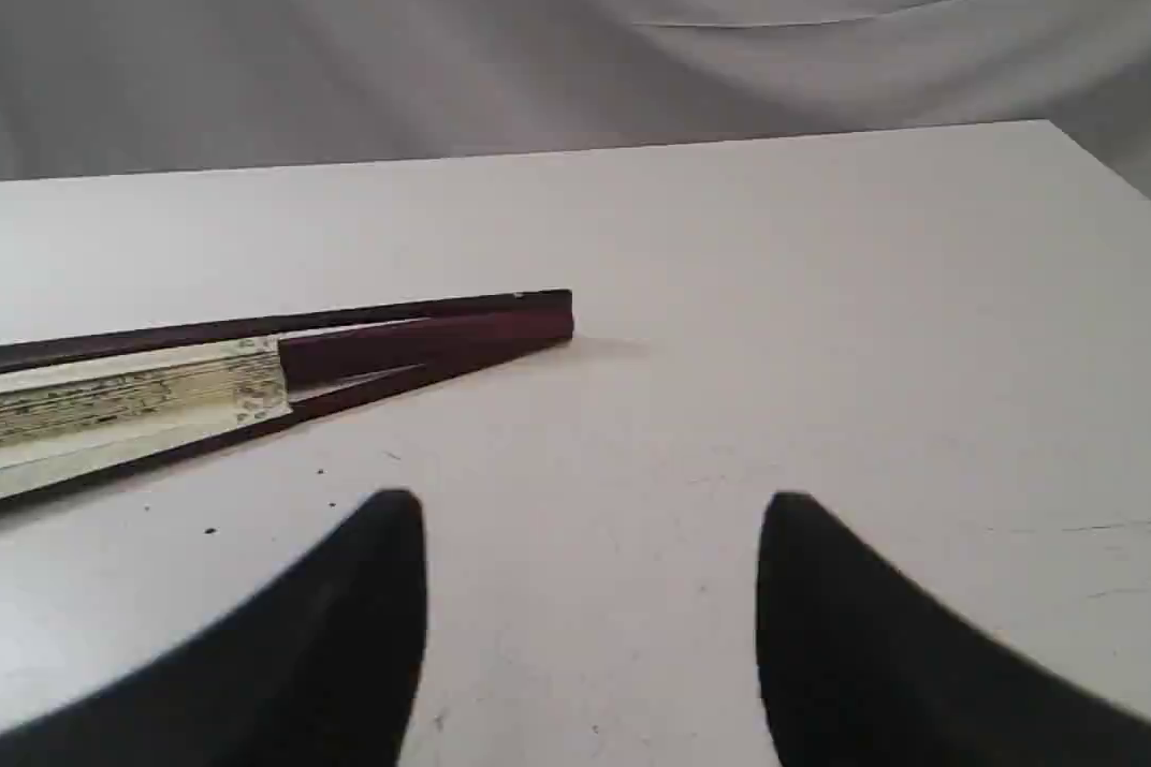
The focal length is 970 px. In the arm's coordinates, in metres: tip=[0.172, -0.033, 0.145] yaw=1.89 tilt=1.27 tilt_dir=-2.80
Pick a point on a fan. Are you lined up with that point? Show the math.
Fan: pixel (108, 401)
Spot straight below the gripper: below the picture
Error right in the picture ≈ -0.223 m
Error up in the picture ≈ 0.252 m
Picture right, in the arm's axes = (cos(yaw), sin(yaw)) = (cos(1.89), sin(1.89)) = (-0.314, 0.949)
Picture up, in the arm's axes = (-sin(yaw), cos(yaw)) = (-0.949, -0.314)
Move = error right × picture right + error up × picture up = -0.223 × (-0.314, 0.949) + 0.252 × (-0.949, -0.314) = (-0.169, -0.291) m
Goal = tip + move = (0.172, -0.033) + (-0.169, -0.291) = (0.003, -0.324) m
Distance to move = √((-0.169)² + (-0.291)²) = 0.337 m
Lined up (within 0.02 m)? 0.337 ≥ 0.02, so no
